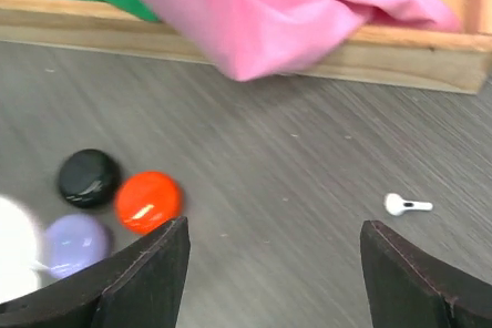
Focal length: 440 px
Query: What's the horizontal offset of the white earbud near (398, 205) from the tool tip in this view (centimetres)?
Result: right by 8.6
Query: In the approach direction, what's the distance between the fingertips and the white earbud near (398, 205) (centimetres)? Just the number.
Result: 10.0
Query: In this wrist-cam shot, is the orange puck near (149, 200) on the left or the right side of the fingers?
Result: left
Query: From fingertips to the black puck near (90, 176), what's the distance (centimetres)? Just the number.
Result: 23.4
Query: Question for the scene: gripper goes 20 centimetres ahead in its facing direction — is the orange puck near (149, 200) still beyond it? Yes or no?
Result: No
